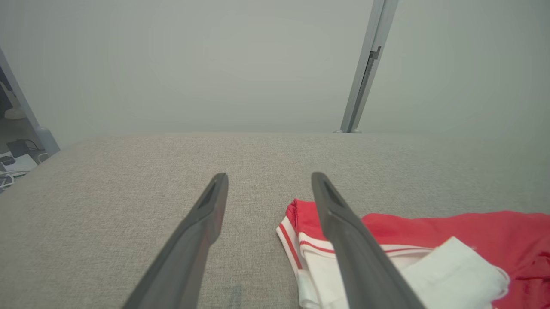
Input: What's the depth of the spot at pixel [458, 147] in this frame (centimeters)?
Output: Around 40.1 cm.
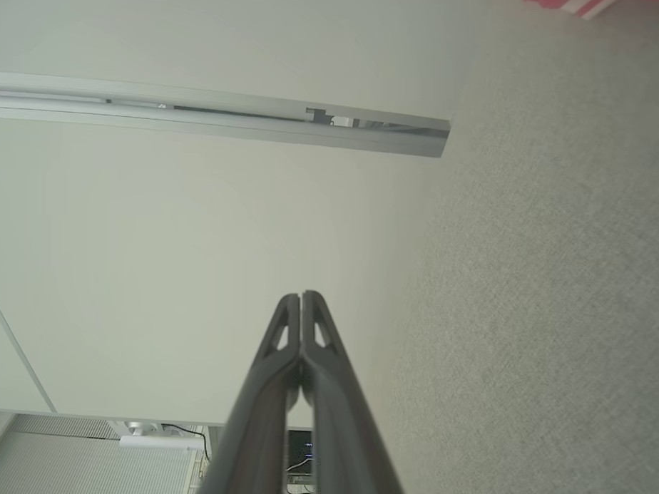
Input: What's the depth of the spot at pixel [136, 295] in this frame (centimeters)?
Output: Around 85.2 cm.
